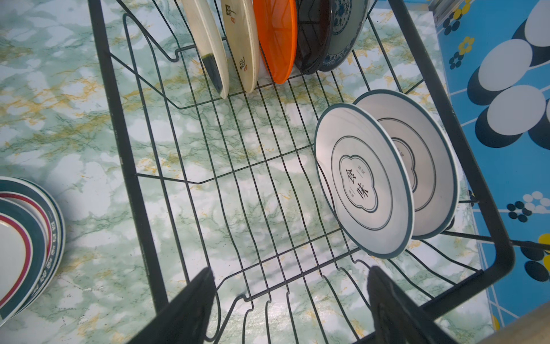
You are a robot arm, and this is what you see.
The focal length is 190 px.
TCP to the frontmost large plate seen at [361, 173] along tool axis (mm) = 137
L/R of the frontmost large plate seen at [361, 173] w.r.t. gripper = right
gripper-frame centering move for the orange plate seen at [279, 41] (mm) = left 12 / up 117
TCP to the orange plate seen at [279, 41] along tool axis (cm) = 25.7
